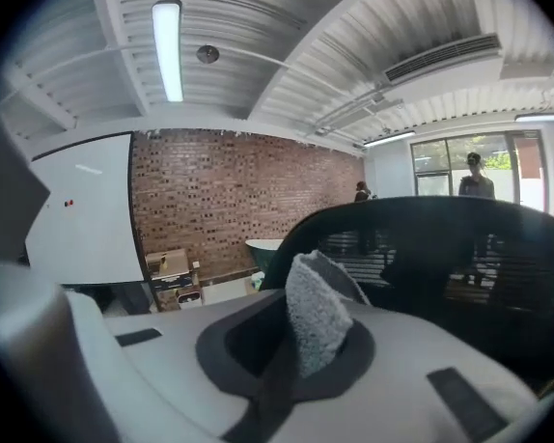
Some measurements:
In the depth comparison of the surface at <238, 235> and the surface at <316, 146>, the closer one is the surface at <238, 235>.
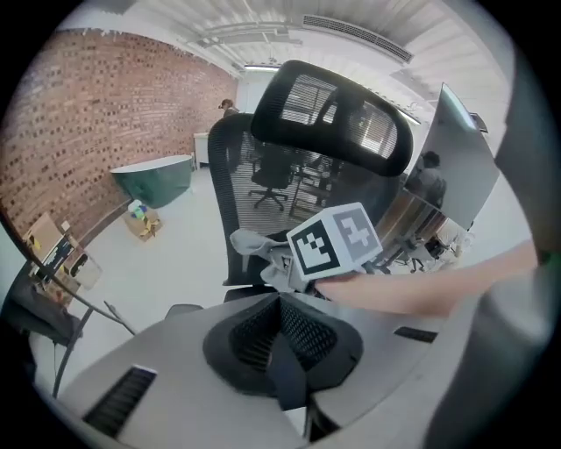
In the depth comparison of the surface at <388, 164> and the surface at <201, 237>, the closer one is the surface at <388, 164>.
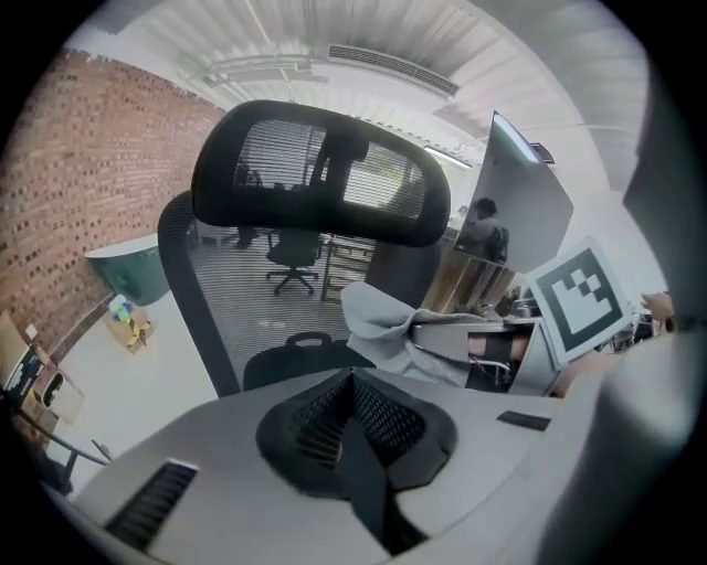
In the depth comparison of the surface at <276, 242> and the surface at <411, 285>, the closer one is the surface at <276, 242>.
